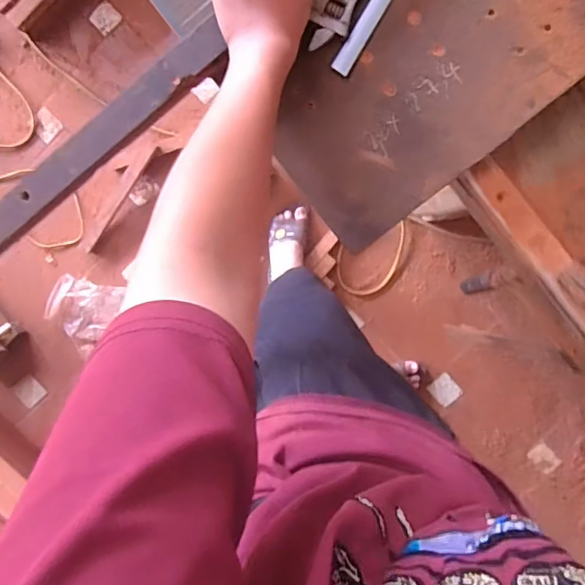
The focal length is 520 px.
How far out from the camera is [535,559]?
0.781 feet

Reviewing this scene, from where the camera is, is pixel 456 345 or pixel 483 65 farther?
pixel 456 345

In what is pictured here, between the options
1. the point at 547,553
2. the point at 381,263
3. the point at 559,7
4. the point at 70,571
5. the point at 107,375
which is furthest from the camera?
the point at 381,263

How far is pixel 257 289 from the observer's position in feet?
0.976

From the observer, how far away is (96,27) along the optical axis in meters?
1.313

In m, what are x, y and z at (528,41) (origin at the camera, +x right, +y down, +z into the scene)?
(0.210, -0.225, 0.472)

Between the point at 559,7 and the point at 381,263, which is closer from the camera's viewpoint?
the point at 559,7

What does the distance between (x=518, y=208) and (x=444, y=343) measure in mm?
878

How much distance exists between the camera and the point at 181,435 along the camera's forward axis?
0.612ft

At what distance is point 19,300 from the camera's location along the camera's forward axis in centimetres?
135.8

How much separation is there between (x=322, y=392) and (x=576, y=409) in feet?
3.605

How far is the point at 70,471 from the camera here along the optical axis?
0.587 ft

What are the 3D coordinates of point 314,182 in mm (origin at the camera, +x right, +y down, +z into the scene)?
(20, -102, 485)

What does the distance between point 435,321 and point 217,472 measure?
121.6cm

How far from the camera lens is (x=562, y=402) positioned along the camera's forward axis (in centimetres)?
136.7

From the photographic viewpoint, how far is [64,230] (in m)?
1.376

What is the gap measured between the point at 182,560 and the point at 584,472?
148.9 cm

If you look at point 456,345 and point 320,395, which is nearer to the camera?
point 320,395

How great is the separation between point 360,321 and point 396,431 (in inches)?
33.76

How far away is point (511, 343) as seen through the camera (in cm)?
133.4

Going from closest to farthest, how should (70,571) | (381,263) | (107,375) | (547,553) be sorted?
(70,571) → (107,375) → (547,553) → (381,263)

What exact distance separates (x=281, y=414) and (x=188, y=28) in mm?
369

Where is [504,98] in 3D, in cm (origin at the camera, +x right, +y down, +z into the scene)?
(19.0, -17.5, 47.4)
